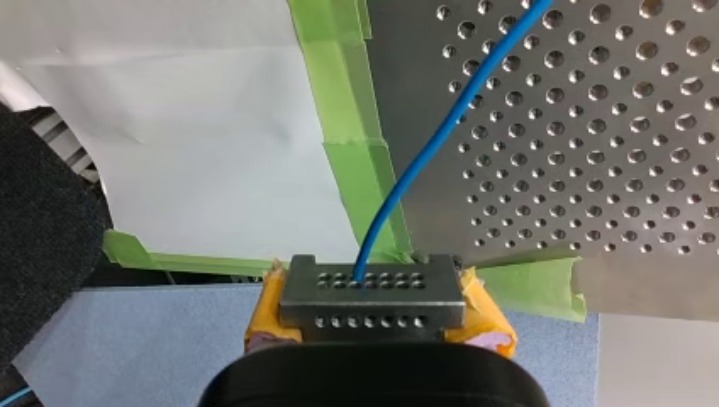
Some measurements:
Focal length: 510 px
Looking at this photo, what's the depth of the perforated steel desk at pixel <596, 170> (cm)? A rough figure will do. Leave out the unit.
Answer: 29
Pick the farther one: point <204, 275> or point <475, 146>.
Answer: point <204, 275>
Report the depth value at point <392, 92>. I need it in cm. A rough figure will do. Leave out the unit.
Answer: 29
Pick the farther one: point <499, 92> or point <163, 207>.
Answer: point <163, 207>
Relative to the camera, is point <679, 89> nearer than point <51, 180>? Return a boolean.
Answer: true
